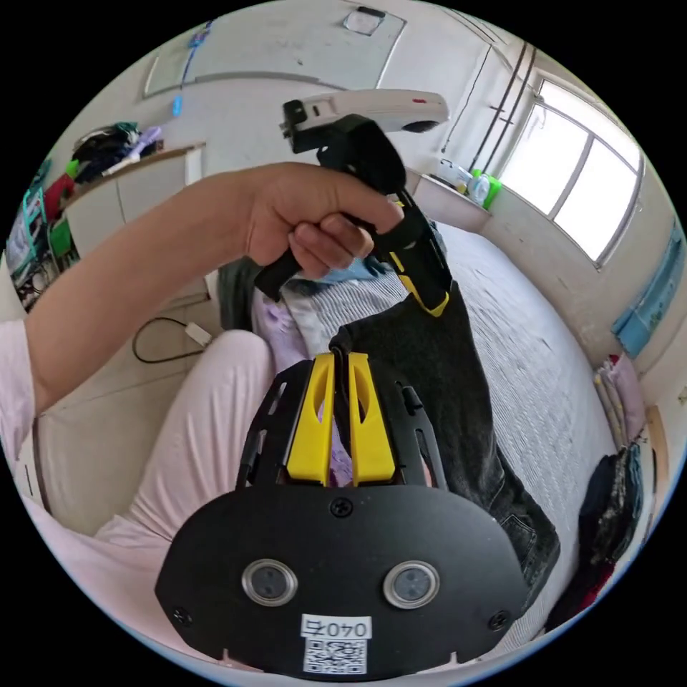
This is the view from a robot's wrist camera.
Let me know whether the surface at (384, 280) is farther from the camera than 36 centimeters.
Yes

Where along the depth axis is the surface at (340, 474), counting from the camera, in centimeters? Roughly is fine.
Roughly 22 centimeters

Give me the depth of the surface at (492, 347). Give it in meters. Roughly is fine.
Roughly 0.46 meters

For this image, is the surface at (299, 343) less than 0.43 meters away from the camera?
Yes

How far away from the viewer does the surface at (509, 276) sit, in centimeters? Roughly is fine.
Roughly 102 centimeters

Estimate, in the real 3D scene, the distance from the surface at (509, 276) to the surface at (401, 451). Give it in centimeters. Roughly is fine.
Roughly 155 centimeters

